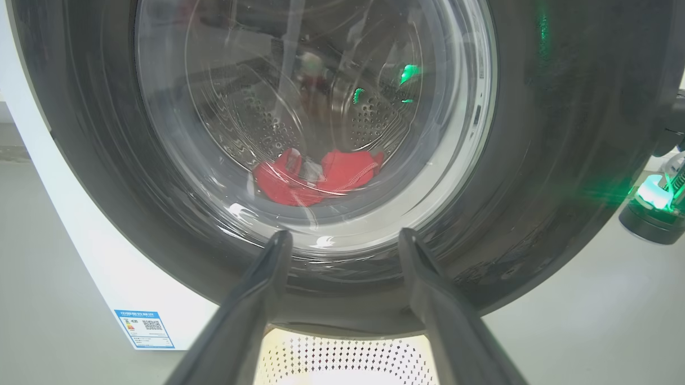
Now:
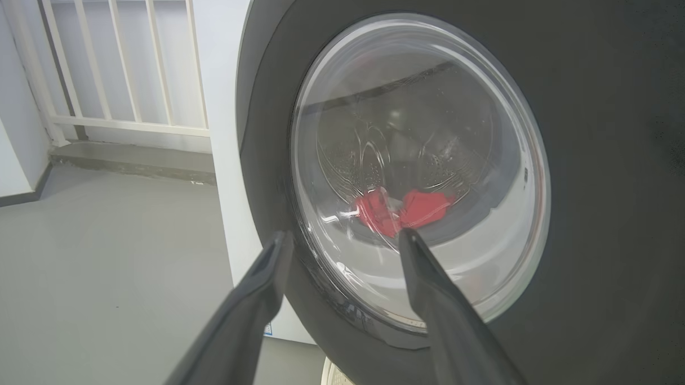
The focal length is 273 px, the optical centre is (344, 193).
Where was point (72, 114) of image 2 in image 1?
out of view
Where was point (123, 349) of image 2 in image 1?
out of view
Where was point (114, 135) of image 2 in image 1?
out of view
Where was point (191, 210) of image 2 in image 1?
hidden
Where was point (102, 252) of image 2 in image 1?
out of view
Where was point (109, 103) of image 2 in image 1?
out of view
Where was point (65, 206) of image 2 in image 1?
out of view
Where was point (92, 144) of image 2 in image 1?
out of view
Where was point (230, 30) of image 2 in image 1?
out of view
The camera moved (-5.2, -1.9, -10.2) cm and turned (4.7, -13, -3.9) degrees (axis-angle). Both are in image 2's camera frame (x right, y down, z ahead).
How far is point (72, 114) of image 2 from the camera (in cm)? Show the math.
Same point in image 1: out of view, so can't triangulate
Estimated depth ≈ 123.1 cm
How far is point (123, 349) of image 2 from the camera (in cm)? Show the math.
Same point in image 1: out of view, so can't triangulate
Estimated depth ≈ 58.3 cm
